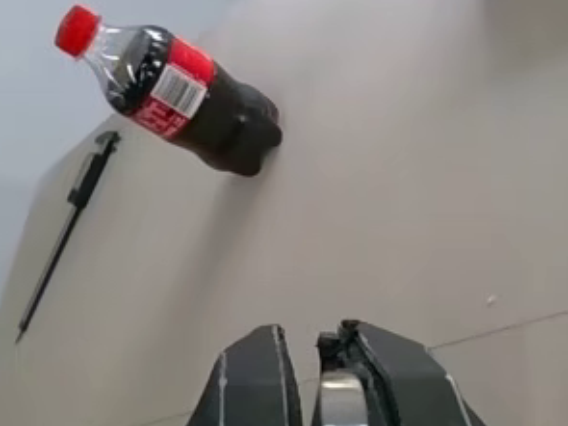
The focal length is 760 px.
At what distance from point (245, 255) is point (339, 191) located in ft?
0.272

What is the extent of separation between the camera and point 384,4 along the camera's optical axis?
0.473 metres

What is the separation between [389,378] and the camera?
7.8cm

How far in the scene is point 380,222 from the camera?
15.03 inches

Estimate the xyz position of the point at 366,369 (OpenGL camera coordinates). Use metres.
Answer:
(0.009, -0.017, -0.084)

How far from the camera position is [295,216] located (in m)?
0.448

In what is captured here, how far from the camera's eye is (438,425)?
0.072 metres

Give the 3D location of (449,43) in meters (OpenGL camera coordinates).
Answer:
(0.084, 0.086, -0.404)

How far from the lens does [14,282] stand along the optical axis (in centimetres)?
84.4

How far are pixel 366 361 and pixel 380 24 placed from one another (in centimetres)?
40.6

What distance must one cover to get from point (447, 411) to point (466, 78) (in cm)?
32.7

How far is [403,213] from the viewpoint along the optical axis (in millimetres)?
372

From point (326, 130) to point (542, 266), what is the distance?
19.7 centimetres

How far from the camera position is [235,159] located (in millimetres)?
493

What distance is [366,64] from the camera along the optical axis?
45.9 cm

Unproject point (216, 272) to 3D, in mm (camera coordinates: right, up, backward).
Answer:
(-44, -39, -491)

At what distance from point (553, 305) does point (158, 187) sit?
40.0 cm

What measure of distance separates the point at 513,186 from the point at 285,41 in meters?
0.276
